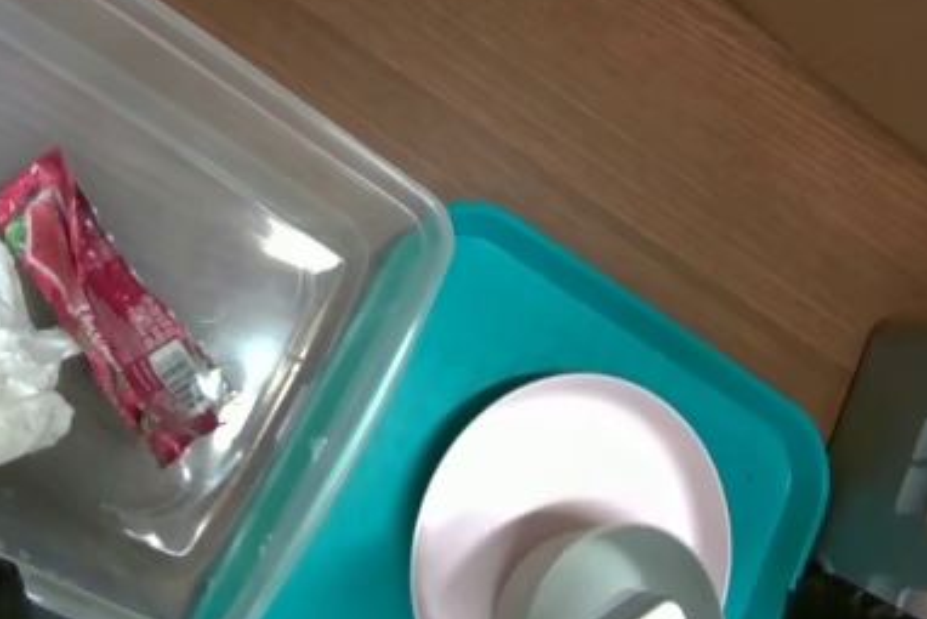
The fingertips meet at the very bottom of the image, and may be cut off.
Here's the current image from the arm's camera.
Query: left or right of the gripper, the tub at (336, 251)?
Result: Measured against the claw, the tub at (336, 251) lies left.
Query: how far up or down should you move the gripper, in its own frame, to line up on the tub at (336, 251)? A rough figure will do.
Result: In the gripper's frame, the vertical correction needed to align with the tub at (336, 251) is 6 centimeters down.
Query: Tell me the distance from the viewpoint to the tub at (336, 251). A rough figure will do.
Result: The tub at (336, 251) sits 38 centimeters from the camera.
